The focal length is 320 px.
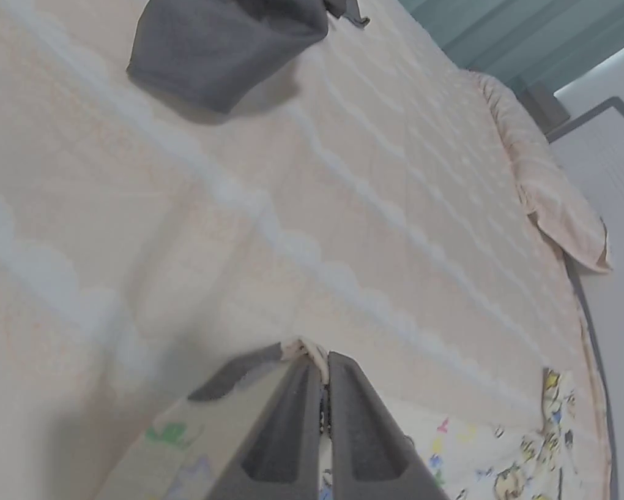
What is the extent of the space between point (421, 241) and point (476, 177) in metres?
0.262

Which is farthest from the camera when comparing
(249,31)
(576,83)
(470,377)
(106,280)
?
(576,83)

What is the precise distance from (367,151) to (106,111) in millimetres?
185

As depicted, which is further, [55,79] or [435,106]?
[435,106]

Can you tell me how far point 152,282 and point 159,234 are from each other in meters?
0.019

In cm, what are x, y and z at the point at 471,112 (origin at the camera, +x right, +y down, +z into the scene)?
(38.3, -31.7, 65.3)

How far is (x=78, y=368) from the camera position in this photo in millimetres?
84

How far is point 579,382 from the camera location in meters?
0.468

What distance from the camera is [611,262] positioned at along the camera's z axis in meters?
0.632

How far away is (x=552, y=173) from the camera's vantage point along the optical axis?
23.43 inches

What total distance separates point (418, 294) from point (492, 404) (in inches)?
4.84

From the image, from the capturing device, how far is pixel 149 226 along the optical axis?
11.4 centimetres

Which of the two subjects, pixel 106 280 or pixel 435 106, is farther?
pixel 435 106

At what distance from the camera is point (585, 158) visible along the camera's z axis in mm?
838

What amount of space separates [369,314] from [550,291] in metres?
0.538

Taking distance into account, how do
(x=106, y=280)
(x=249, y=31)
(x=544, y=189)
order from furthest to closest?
(x=544, y=189) → (x=249, y=31) → (x=106, y=280)

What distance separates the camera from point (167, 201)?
0.398 feet

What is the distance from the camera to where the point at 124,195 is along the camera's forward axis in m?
0.111

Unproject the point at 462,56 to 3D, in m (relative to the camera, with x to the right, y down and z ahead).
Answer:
(0.677, -0.840, 1.151)

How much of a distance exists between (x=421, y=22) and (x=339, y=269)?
54.62 inches

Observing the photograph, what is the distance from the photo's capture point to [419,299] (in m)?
0.213

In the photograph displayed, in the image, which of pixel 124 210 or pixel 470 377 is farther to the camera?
pixel 470 377

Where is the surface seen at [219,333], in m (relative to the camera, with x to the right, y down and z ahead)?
(-0.034, 0.031, 0.115)
